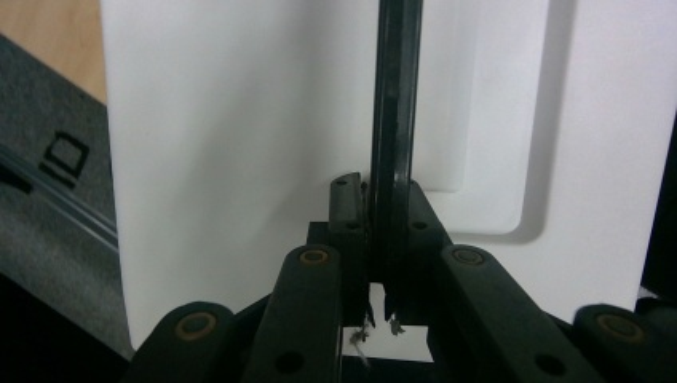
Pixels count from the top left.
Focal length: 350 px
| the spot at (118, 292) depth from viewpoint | 112.7 centimeters. |
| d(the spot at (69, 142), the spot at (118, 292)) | 49.7 centimeters. |
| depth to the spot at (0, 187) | 109.7 centimeters. |
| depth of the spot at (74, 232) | 110.2 centimeters. |
